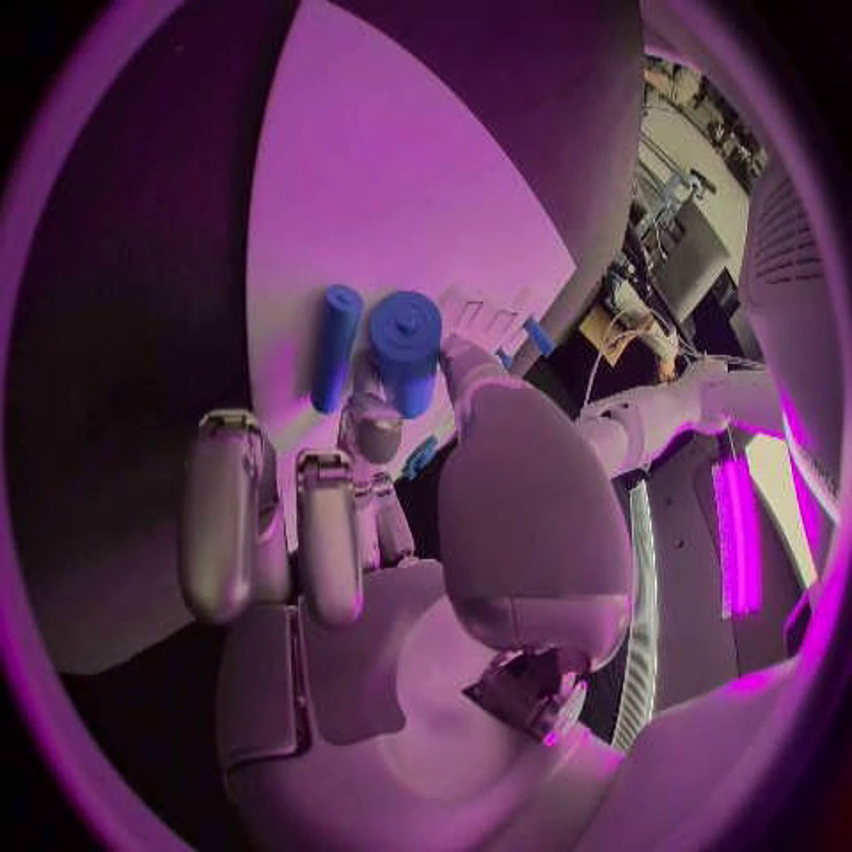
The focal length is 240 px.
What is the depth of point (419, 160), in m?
0.067
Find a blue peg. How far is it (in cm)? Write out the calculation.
Pixel: (336, 347)
Opposite edges: (329, 411), (344, 286)
Size in the image = √((344 − 329)² + (411 − 286)²) = 126 px
Real size ≈ 4.7 cm
Distance from the camera = focal length × real size / size in the image = 240 × 4.7 / 126 = 9.0 cm
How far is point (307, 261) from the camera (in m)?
0.069
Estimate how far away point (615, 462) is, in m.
0.308
